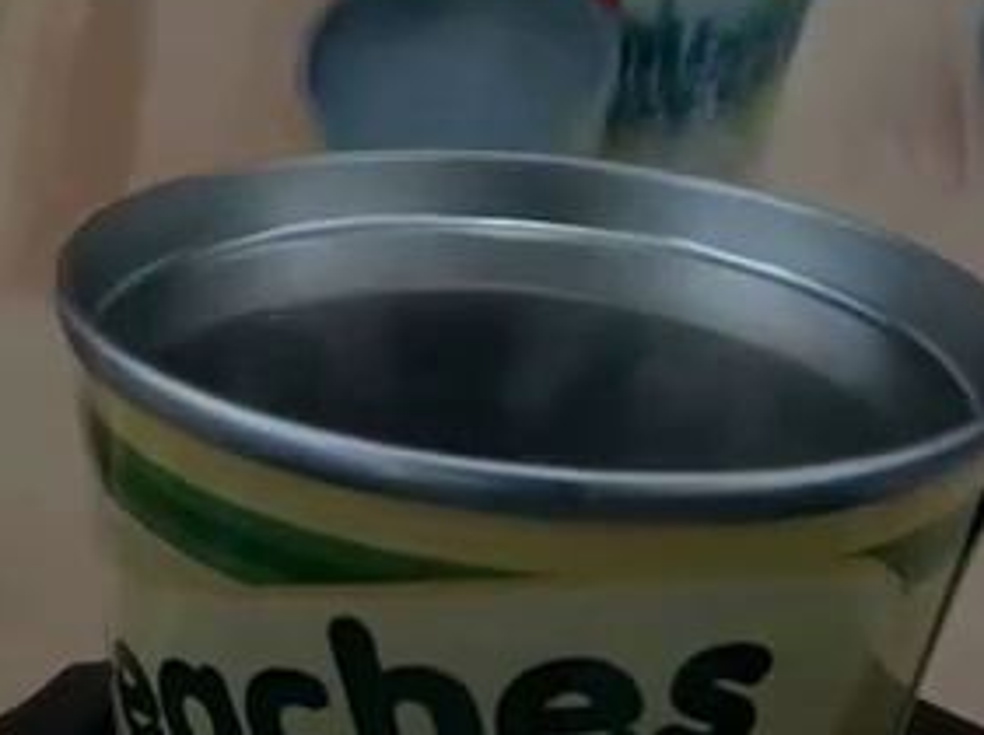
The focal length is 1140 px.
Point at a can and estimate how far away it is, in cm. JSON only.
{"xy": [548, 418], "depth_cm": 11.2}
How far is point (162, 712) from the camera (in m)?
0.08
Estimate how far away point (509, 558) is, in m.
0.06
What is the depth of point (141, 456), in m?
0.07
